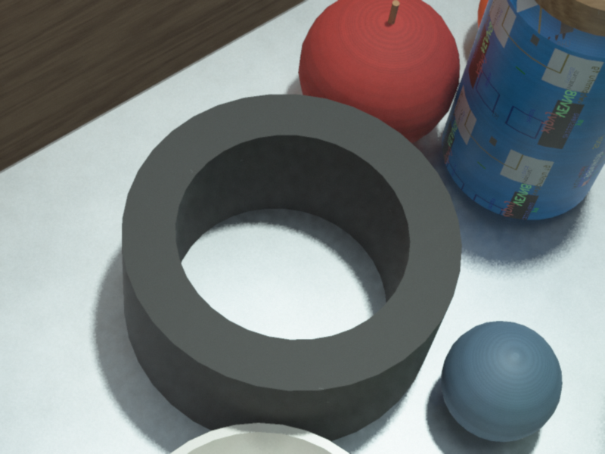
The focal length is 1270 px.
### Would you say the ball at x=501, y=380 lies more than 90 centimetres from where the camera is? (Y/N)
N

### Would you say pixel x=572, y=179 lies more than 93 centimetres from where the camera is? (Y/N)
N

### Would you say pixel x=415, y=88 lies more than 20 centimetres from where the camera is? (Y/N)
Y

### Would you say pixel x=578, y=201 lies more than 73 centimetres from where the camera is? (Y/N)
N

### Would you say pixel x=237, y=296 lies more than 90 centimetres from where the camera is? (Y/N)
N

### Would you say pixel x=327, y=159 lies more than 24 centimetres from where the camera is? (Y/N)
Y

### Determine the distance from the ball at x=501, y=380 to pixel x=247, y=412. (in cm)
8.1

